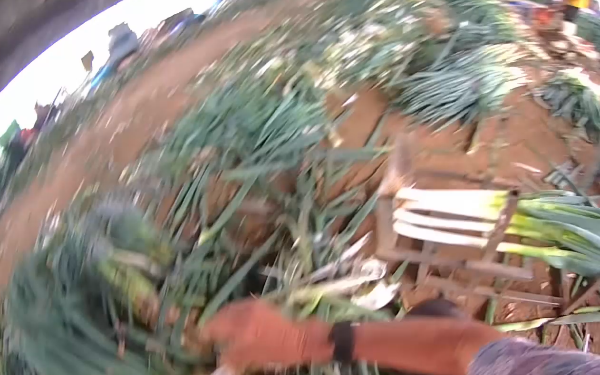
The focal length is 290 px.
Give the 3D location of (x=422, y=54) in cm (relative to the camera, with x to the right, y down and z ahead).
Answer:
(80.5, -93.2, 172.5)

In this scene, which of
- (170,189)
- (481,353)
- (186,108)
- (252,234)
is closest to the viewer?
(481,353)

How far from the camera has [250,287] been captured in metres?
0.86

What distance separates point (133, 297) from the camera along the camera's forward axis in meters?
0.84

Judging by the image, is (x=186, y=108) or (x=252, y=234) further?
(x=186, y=108)

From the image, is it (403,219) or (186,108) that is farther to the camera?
(186,108)

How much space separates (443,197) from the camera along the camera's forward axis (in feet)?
2.20

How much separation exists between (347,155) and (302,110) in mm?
467

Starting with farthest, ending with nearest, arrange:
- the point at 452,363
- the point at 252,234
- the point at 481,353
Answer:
the point at 252,234
the point at 452,363
the point at 481,353

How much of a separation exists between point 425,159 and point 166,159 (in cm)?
140.5

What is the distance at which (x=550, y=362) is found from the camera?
0.416ft

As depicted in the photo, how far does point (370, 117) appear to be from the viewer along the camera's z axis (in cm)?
141.3

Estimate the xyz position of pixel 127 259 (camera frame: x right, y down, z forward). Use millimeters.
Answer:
(-672, 256, 960)

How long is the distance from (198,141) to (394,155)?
119.2 cm

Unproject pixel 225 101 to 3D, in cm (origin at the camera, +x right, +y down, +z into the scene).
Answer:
(-49.6, -56.6, 183.3)

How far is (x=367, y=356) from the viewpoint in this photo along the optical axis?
291 mm

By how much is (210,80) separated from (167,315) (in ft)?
6.50

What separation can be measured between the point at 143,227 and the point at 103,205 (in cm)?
45.1

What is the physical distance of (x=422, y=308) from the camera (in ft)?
2.33

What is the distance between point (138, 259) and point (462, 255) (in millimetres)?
1135

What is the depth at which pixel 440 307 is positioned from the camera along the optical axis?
0.71 m

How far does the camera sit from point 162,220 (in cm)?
121.0

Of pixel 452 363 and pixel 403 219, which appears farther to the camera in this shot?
pixel 403 219
